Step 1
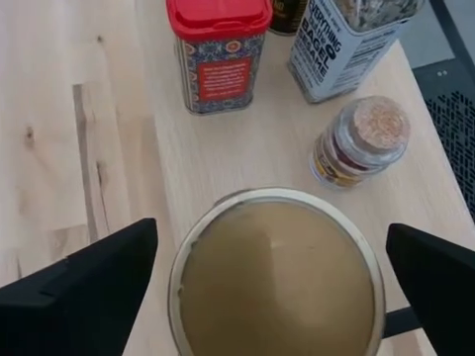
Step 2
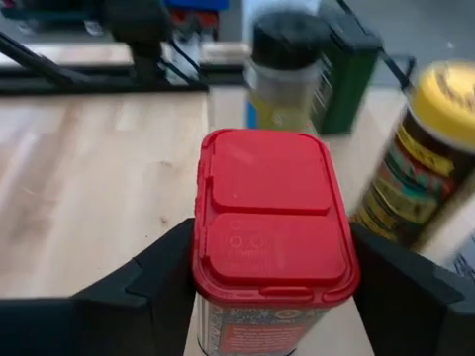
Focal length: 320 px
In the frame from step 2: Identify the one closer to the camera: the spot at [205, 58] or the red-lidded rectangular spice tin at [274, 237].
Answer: the red-lidded rectangular spice tin at [274, 237]
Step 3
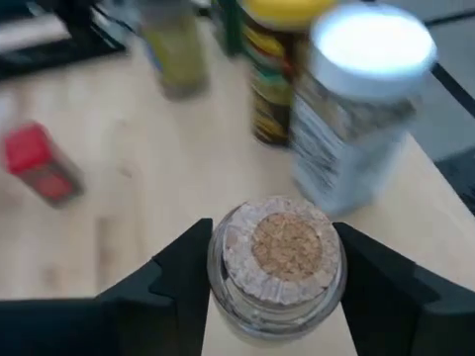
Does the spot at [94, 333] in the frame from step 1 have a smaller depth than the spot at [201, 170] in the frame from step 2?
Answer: yes
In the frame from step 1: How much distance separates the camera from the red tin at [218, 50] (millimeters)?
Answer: approx. 156 mm
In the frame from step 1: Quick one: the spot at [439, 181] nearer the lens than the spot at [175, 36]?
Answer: no
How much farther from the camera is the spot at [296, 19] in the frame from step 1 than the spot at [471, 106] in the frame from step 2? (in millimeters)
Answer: 108 mm
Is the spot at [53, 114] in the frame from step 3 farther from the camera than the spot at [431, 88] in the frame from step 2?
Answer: yes
